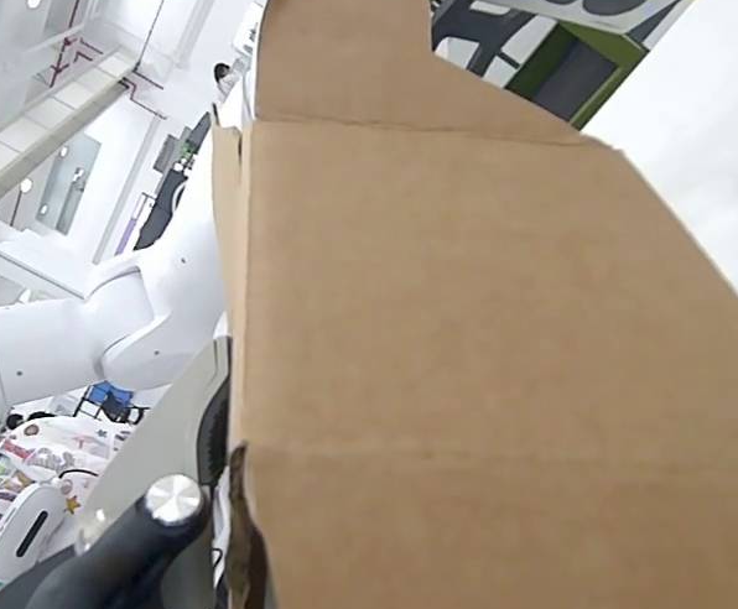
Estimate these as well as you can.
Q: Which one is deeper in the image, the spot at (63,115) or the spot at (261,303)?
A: spot at (63,115)
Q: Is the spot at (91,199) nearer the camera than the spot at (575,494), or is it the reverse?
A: spot at (575,494)
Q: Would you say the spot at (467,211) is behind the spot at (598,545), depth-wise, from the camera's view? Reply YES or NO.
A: YES
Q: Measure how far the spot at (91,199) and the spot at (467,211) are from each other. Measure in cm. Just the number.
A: 665.8
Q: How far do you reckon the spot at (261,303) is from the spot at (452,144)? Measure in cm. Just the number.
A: 5.8
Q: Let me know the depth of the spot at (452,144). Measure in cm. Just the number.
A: 11.9
